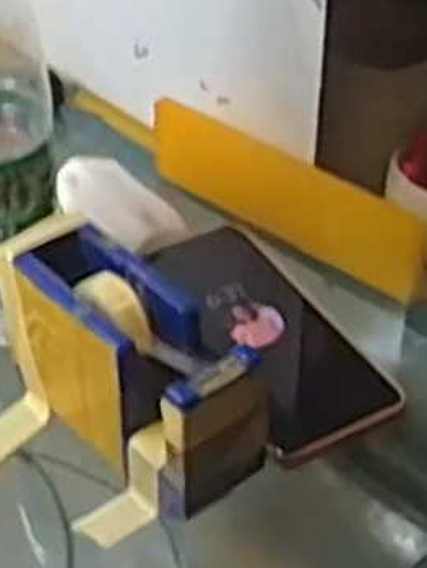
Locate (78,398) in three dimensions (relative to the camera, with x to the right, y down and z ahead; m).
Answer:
(-0.061, 0.052, 0.497)

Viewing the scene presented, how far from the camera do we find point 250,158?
0.633m

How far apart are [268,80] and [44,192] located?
167 millimetres

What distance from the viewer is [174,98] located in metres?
0.686

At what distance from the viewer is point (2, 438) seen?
517 mm

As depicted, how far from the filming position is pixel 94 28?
71.6cm

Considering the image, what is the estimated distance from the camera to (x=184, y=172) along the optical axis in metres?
0.667

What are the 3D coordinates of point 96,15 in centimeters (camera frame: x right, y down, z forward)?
(-7.2, -16.6, 70.9)

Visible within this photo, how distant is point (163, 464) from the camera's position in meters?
0.455

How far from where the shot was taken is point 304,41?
579 mm

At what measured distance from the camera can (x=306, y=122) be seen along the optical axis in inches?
24.04

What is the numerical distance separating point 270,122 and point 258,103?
0.012m

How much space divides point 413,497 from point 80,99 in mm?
344

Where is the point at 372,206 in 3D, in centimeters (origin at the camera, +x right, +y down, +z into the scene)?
(8.4, -4.0, 58.6)

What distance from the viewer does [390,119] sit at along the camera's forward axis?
0.650 metres
